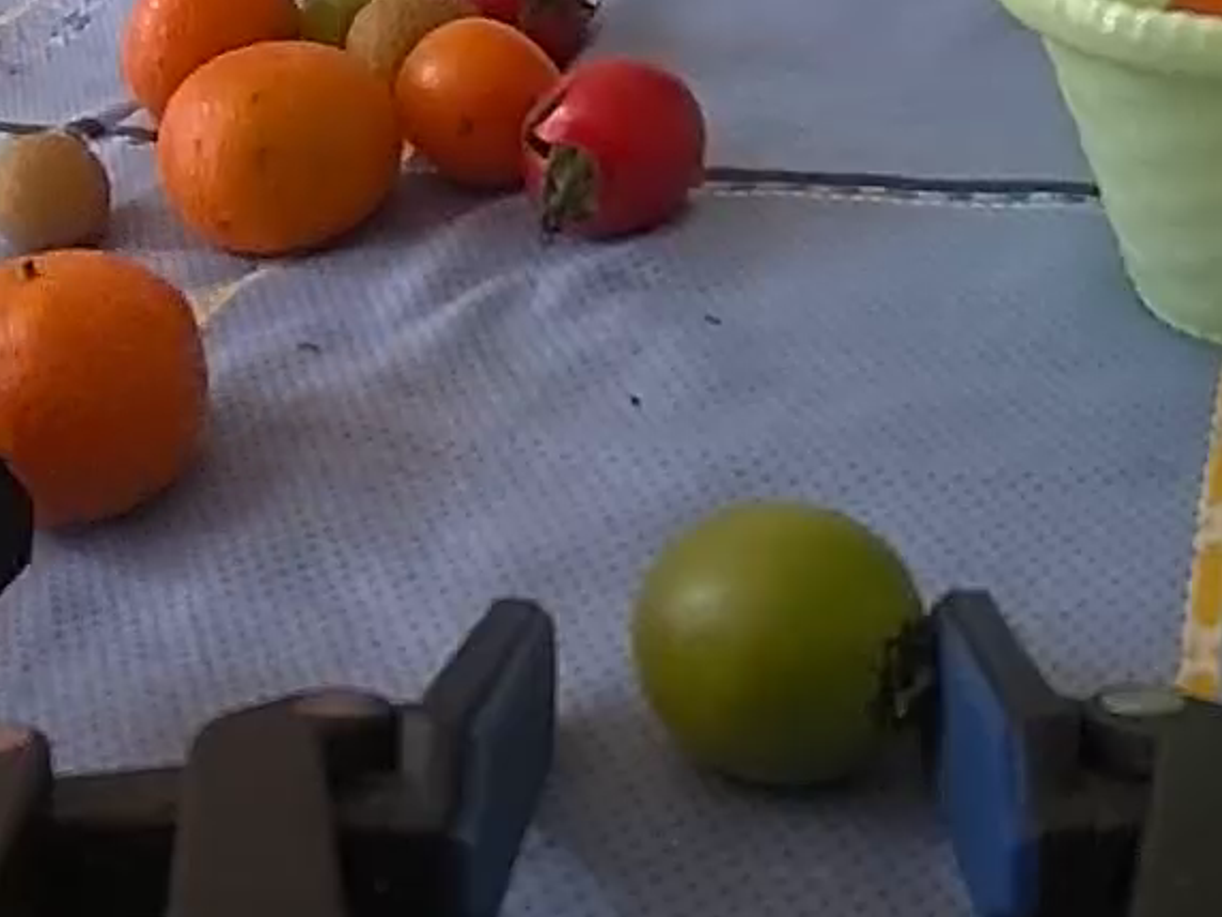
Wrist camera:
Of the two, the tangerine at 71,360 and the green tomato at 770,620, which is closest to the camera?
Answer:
The green tomato.
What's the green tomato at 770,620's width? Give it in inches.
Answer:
0.9 inches.
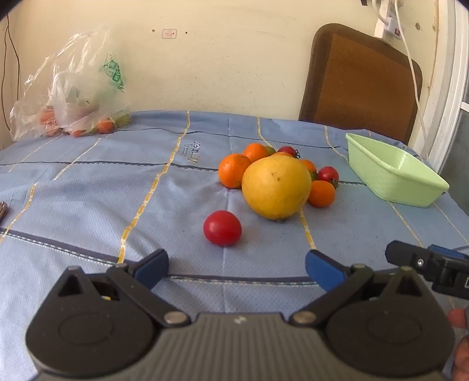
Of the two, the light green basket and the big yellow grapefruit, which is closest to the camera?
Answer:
The big yellow grapefruit.
